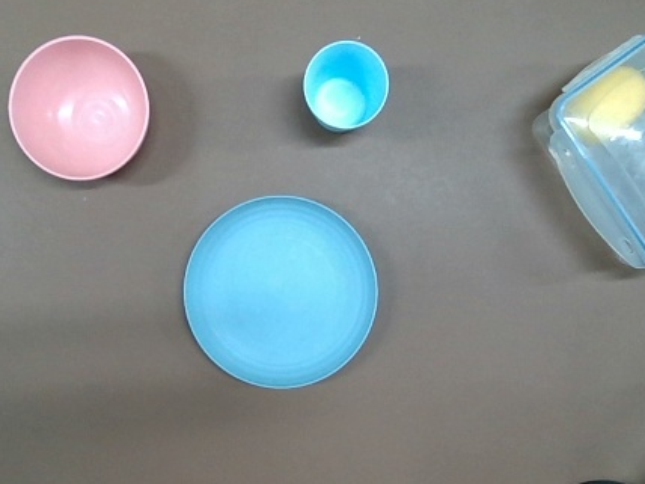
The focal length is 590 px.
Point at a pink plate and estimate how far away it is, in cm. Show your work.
Location: (79, 91)
Endpoints: (79, 36), (79, 180)
Span in pixels = 180 - 36 = 144 px
Real span ≈ 13.7 cm
Distance = focal length * real span / span in pixels = 590 * 13.7 / 144 = 56.1 cm
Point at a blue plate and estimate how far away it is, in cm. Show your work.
Location: (279, 279)
Endpoints: (184, 292), (377, 292)
Span in pixels = 377 - 184 = 193 px
Real span ≈ 20.3 cm
Distance = focal length * real span / span in pixels = 590 * 20.3 / 193 = 62.1 cm
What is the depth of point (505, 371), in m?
0.629
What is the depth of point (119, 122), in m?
0.604
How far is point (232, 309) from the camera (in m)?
0.627
